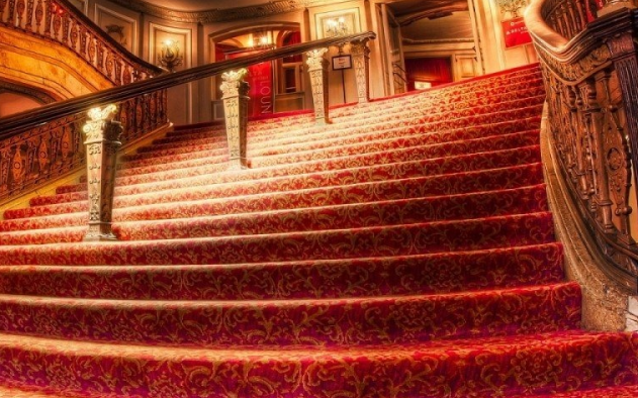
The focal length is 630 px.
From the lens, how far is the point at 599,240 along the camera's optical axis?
8.90 ft

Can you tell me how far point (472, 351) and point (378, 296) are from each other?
0.62 meters

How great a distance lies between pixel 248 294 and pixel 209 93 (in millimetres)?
9601

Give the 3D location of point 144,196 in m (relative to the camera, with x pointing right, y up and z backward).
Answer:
(-1.51, 0.02, -5.22)

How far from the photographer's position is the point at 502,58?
11.2 m

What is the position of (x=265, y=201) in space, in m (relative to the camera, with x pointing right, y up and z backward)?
(-0.39, -0.02, -4.26)

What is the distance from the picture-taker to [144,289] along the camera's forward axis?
299 cm

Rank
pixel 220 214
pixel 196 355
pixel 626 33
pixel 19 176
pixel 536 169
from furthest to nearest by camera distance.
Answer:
pixel 19 176
pixel 220 214
pixel 536 169
pixel 626 33
pixel 196 355

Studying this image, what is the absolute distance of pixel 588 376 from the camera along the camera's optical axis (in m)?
2.20

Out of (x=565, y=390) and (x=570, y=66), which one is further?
(x=570, y=66)

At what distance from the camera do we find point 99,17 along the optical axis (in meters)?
11.0

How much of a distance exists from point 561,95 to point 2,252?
344 centimetres

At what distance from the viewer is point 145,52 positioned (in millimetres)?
11735

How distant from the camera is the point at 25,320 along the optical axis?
8.91ft

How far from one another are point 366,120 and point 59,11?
4.65 metres

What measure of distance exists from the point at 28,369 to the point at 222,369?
809mm

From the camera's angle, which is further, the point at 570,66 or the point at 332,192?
the point at 332,192

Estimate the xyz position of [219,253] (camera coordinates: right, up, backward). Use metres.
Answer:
(-0.54, -0.28, -3.31)

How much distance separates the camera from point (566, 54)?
2.92 m

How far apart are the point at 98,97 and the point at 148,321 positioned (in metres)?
1.97

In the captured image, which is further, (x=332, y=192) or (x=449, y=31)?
(x=449, y=31)

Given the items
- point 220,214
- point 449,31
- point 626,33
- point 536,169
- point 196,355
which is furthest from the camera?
point 449,31

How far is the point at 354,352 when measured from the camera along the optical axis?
6.93 feet
